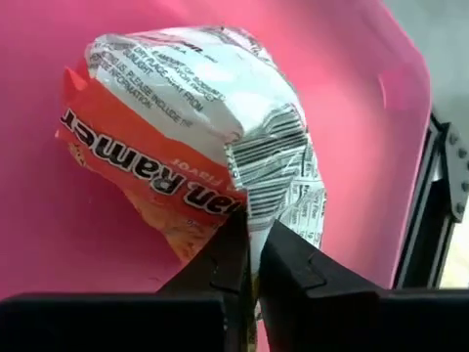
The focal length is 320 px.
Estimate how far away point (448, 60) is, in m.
2.21
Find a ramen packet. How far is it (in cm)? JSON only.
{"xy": [184, 125], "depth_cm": 8.3}
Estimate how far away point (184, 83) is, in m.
0.08
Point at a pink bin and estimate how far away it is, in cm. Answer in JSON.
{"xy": [29, 226], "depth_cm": 11.5}
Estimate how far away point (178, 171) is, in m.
0.09
